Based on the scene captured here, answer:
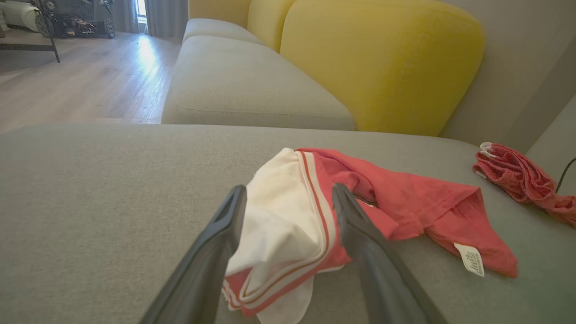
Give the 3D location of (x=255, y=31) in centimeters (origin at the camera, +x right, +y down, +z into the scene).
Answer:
(-31.0, -131.0, 203.3)

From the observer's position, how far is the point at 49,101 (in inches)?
42.12

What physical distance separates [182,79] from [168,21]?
10.337 ft

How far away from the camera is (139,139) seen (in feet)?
1.039

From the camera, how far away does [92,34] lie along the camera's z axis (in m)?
2.268

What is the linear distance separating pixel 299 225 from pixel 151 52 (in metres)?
2.765

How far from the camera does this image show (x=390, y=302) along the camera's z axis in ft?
0.182

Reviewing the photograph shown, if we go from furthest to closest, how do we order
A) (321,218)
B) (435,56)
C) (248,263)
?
(435,56) > (321,218) > (248,263)

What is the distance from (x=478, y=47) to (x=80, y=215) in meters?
0.934

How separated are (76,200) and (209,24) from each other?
213.8 centimetres

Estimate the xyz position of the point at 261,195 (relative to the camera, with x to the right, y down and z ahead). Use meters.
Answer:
(-0.020, 0.018, 0.167)

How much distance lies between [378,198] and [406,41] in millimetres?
590

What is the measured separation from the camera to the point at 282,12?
1.444 m

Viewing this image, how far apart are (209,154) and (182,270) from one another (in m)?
0.264

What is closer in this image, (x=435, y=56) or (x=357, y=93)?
(x=435, y=56)

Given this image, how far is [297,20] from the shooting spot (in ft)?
3.976

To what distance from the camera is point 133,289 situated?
6.26 inches

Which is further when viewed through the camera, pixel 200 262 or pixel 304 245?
pixel 304 245

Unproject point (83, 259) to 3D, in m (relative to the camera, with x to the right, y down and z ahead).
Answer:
(-0.164, 0.071, 0.168)

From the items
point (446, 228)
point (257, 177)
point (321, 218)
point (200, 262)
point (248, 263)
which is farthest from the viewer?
point (446, 228)

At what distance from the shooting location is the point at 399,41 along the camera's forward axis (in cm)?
59.9

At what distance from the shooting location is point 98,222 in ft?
0.638

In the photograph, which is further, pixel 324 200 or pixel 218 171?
pixel 218 171
